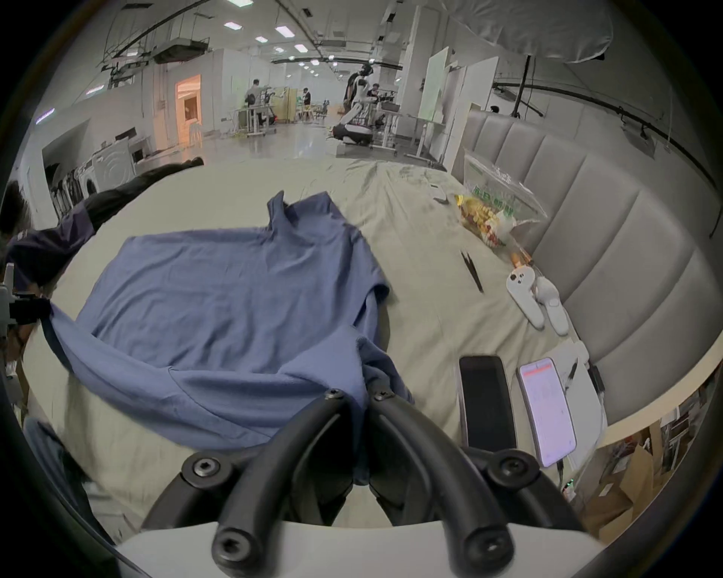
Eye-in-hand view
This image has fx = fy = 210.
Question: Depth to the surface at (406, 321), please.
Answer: 298 mm.

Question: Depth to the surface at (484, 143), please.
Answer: 596 mm.

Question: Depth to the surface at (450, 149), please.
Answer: 2555 mm.

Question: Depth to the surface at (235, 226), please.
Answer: 402 mm.

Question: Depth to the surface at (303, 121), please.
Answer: 4861 mm.

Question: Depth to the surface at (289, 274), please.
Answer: 330 mm.

